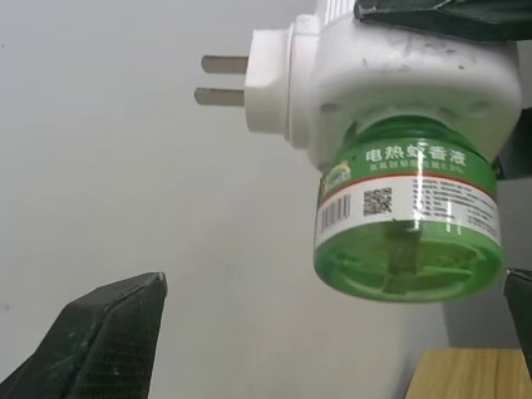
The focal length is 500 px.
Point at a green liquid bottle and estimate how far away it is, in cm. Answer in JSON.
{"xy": [405, 215], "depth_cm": 9.3}
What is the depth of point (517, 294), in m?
0.10
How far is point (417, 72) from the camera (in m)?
0.10
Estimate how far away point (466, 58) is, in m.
0.10
